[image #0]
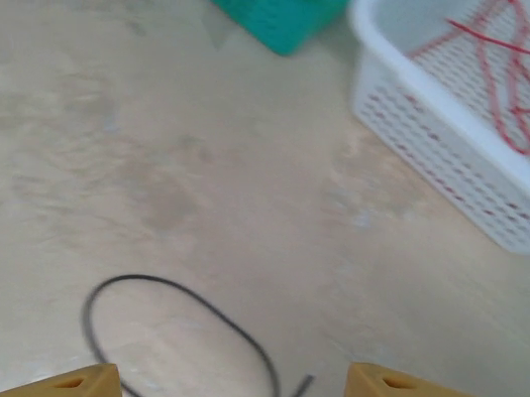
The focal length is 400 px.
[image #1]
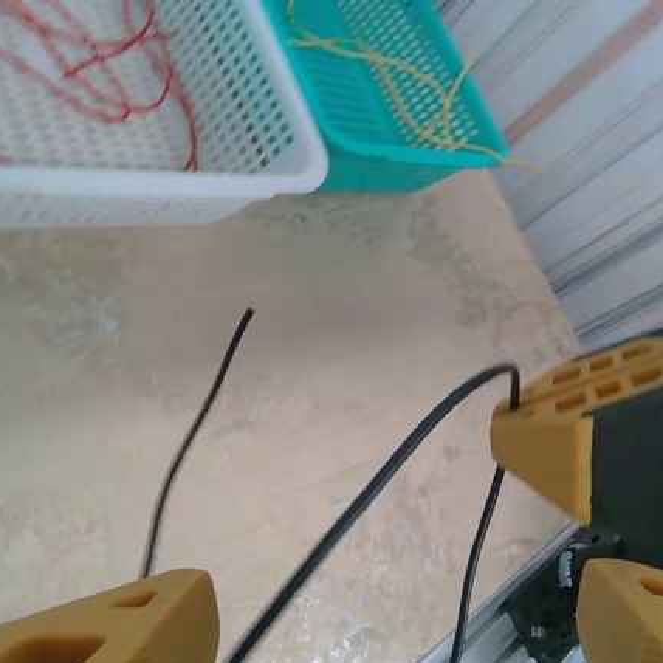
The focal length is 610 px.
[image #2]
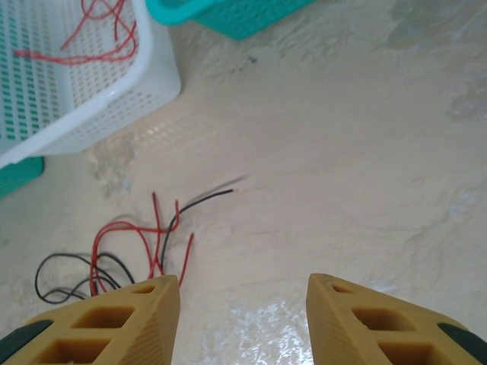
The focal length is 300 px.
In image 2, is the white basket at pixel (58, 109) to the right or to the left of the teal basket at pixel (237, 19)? Left
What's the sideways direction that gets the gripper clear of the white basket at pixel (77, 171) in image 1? Right
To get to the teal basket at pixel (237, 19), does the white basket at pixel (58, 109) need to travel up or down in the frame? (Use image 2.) Up
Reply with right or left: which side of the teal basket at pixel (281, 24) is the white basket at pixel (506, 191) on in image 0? Right
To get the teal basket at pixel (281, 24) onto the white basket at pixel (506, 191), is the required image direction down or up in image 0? Down
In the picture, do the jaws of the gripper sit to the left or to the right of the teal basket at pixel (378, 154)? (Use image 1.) Right
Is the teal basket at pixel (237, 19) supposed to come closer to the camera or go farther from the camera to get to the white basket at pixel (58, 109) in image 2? Farther
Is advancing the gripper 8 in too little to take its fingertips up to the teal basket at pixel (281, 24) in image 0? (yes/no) Yes
